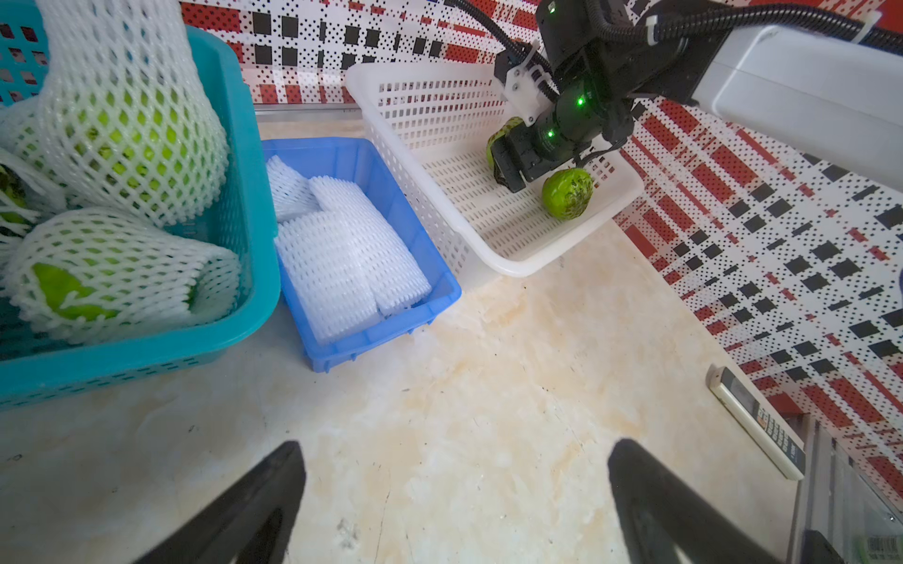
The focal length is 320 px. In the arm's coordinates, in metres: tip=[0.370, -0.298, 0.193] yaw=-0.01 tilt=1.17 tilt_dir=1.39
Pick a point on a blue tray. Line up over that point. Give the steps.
Blue tray: at (346, 159)
Spot straight below the gripper: (362, 509)
Gap right in the picture ≈ -0.076 m
Gap up in the picture ≈ 0.277 m
Picture right, in the arm's axes = (cos(yaw), sin(yaw)) = (cos(-0.01), sin(-0.01)) = (1.000, -0.010)
Picture up, in the arm's axes = (-sin(yaw), cos(yaw)) = (0.010, 1.000)
Move = gap right × picture right + gap up × picture up = -0.076 × (1.000, -0.010) + 0.277 × (0.010, 1.000) = (-0.073, 0.278) m
Goal = tip + move = (0.370, -0.298) + (-0.073, 0.278) = (0.297, -0.020) m
Distance to move = √((-0.073)² + 0.278²) = 0.287 m
Lined up to begin with (within 0.02 m)? 0.287 ≥ 0.02, so no
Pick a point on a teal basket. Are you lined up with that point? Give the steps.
Teal basket: at (114, 365)
Spot straight below the gripper: (362, 509)
Gap right in the picture ≈ -0.124 m
Gap up in the picture ≈ 0.036 m
Picture right, in the arm's axes = (cos(yaw), sin(yaw)) = (cos(-0.01), sin(-0.01)) = (1.000, -0.010)
Picture up, in the arm's axes = (-sin(yaw), cos(yaw)) = (0.010, 1.000)
Move = gap right × picture right + gap up × picture up = -0.124 × (1.000, -0.010) + 0.036 × (0.010, 1.000) = (-0.124, 0.037) m
Goal = tip + move = (0.370, -0.298) + (-0.124, 0.037) = (0.246, -0.261) m
Distance to move = √((-0.124)² + 0.037²) = 0.129 m
Lined up (within 0.02 m)? 0.129 ≥ 0.02, so no
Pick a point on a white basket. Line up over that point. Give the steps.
White basket: at (434, 108)
Spot straight below the gripper: (362, 509)
Gap right in the picture ≈ 0.007 m
Gap up in the picture ≈ 0.403 m
Picture right, in the arm's axes = (cos(yaw), sin(yaw)) = (cos(-0.01), sin(-0.01)) = (1.000, -0.010)
Picture up, in the arm's axes = (-sin(yaw), cos(yaw)) = (0.010, 1.000)
Move = gap right × picture right + gap up × picture up = 0.007 × (1.000, -0.010) + 0.403 × (0.010, 1.000) = (0.011, 0.403) m
Goal = tip + move = (0.370, -0.298) + (0.011, 0.403) = (0.381, 0.105) m
Distance to move = √(0.011² + 0.403²) = 0.403 m
Lined up to begin with (within 0.02 m)? 0.403 ≥ 0.02, so no
